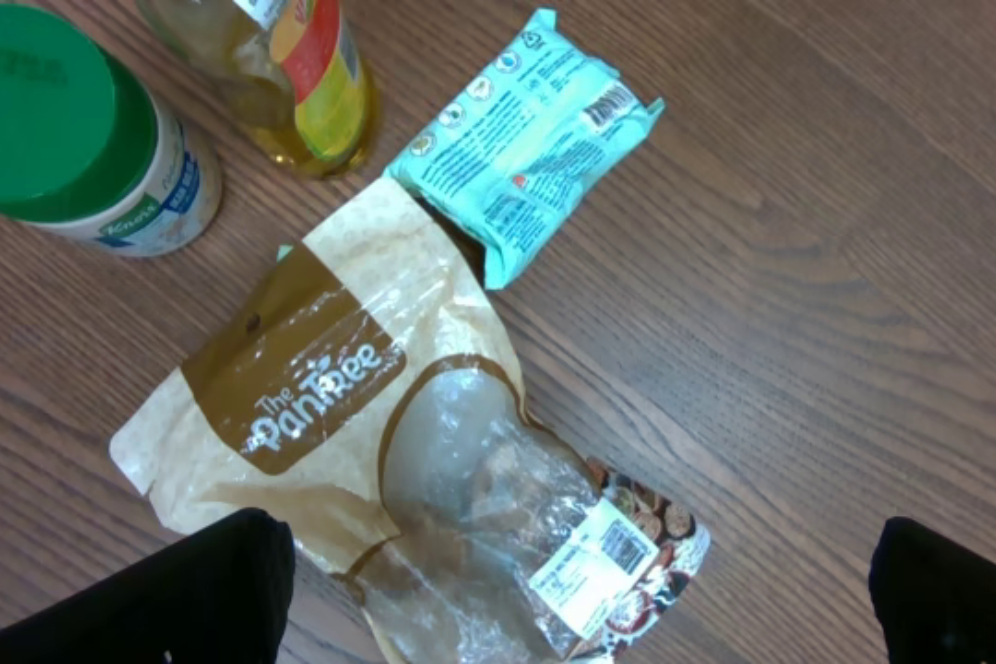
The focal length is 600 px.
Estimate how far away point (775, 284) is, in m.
0.310
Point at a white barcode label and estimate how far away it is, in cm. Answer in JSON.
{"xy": [615, 102], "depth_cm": 28.5}
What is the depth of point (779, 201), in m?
0.315
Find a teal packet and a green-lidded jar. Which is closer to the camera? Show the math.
Teal packet: at (504, 163), depth ~ 26.9 cm
Green-lidded jar: at (98, 166), depth ~ 19.5 cm
Compare the depths: 19.5 < 26.9
Closer: green-lidded jar
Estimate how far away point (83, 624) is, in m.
0.060
